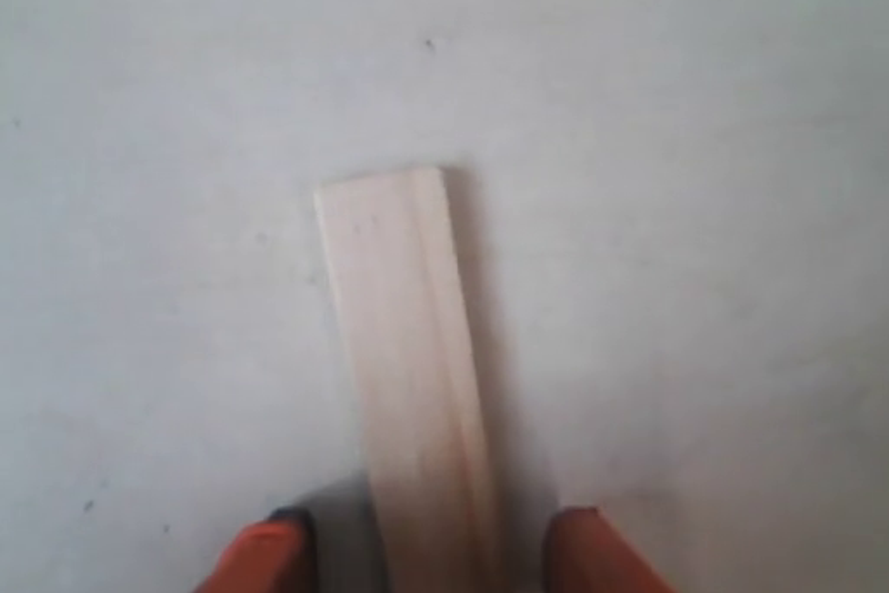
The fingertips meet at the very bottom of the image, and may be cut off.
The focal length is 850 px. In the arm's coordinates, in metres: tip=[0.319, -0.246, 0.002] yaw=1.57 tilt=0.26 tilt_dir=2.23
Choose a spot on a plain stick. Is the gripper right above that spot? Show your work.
Plain stick: at (415, 436)
Spot straight below the gripper: (438, 570)
Offset right in the image ≈ -0.004 m
Offset up in the image ≈ 0.020 m
Image right, in the arm's axes = (cos(yaw), sin(yaw)) = (cos(1.57), sin(1.57)) = (0.001, 1.000)
Image up, in the arm's axes = (-sin(yaw), cos(yaw)) = (-1.000, 0.001)
Move = offset right * image right + offset up * image up = -0.004 * (0.001, 1.000) + 0.020 * (-1.000, 0.001) = (-0.020, -0.004) m
New position = tip + move = (0.319, -0.246) + (-0.020, -0.004) = (0.299, -0.250) m
Distance to move = sqrt((-0.020)^2 + (-0.004)^2) = 0.02040 m
Lined up (within 0.02 m)? 0.02040 >= 0.02, so no
